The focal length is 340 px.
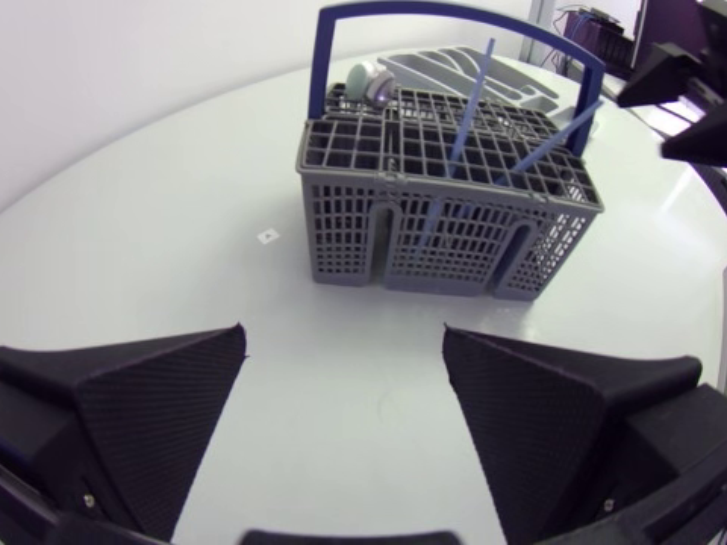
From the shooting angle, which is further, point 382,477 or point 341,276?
point 341,276

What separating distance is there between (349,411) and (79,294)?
28.7 centimetres

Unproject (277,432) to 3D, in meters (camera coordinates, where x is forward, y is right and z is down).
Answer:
(0.215, -0.058, 0.112)

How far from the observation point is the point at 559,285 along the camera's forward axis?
0.306m

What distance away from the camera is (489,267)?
263mm

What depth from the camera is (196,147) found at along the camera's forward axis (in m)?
0.415

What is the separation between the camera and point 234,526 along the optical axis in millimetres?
169

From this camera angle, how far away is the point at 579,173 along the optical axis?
0.722 ft

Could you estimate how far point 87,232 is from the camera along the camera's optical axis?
310mm

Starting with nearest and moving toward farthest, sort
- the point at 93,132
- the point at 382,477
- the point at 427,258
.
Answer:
1. the point at 382,477
2. the point at 427,258
3. the point at 93,132

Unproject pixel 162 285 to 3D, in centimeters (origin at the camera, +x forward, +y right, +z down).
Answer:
(27.9, -18.5, 1.5)

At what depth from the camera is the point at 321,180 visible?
20.8cm

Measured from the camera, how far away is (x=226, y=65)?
0.505m

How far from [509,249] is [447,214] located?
0.072 meters

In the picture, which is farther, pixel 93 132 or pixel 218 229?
pixel 93 132

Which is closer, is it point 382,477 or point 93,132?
point 382,477

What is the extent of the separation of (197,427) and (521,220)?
22.5 cm

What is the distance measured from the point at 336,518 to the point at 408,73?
583 mm

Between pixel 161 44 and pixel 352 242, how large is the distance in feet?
1.583

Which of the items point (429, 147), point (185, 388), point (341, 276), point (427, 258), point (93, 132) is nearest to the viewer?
point (185, 388)

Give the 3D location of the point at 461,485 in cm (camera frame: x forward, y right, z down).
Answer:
(19.8, 6.8, 14.8)

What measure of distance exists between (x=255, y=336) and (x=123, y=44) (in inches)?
19.39

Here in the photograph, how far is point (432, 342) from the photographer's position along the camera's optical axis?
10.47 inches
